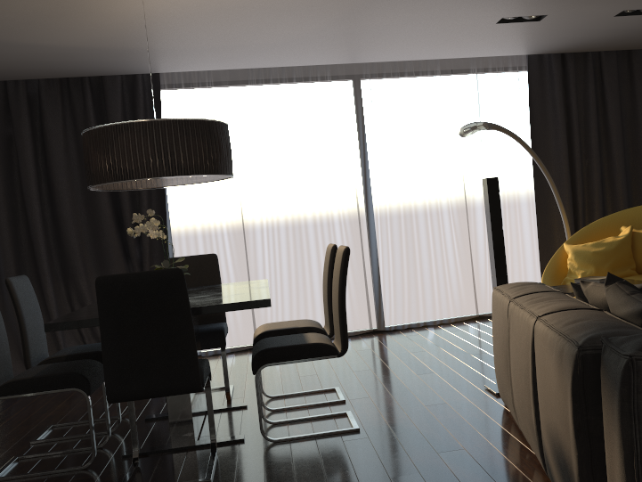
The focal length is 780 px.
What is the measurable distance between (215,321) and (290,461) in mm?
2059

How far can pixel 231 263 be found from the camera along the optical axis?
287 inches

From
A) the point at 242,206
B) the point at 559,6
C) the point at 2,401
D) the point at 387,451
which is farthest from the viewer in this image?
the point at 242,206

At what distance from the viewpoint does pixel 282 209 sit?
7.35 m

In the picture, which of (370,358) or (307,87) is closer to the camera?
(370,358)

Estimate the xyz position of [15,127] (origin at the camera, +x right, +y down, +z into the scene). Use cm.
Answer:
(-252, -94, 674)

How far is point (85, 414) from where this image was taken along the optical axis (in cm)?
531

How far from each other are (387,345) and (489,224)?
2.44 meters

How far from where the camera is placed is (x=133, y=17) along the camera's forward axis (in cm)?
503

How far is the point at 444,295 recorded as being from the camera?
7.63 m

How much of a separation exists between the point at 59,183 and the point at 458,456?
15.1 feet

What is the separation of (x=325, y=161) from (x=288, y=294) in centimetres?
130

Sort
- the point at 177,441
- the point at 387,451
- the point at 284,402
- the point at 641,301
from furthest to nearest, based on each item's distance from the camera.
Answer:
1. the point at 284,402
2. the point at 177,441
3. the point at 387,451
4. the point at 641,301

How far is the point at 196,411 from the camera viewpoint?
435cm

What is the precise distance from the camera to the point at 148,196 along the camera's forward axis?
23.0ft

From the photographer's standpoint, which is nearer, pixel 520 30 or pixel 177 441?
pixel 177 441

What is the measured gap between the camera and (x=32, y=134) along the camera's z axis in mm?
6830

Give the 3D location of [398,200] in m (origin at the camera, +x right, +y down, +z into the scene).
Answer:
(0.75, -0.39, 7.51)

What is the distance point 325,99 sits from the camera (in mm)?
7389

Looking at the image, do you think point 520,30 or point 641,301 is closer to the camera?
point 641,301

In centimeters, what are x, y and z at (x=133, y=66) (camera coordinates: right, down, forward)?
(-149, -140, 641)

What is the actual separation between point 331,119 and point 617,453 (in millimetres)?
5764

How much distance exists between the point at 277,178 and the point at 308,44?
1.59 meters
